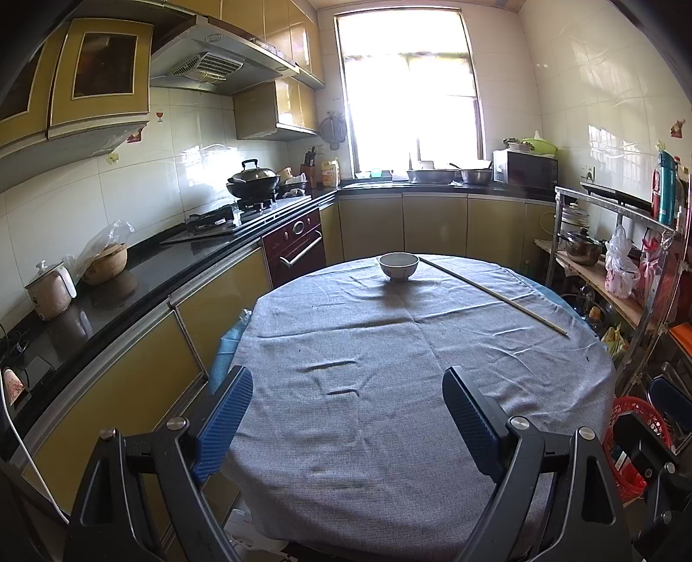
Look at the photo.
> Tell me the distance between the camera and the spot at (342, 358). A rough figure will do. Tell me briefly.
483 millimeters from the camera.
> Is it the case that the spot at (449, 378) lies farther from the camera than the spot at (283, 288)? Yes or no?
No.
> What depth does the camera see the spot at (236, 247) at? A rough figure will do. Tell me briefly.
Approximately 734 millimeters.
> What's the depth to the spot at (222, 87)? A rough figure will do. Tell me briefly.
Depth: 1071 millimeters.
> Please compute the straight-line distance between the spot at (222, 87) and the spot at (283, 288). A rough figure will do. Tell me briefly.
Around 1357 millimeters, point to point.
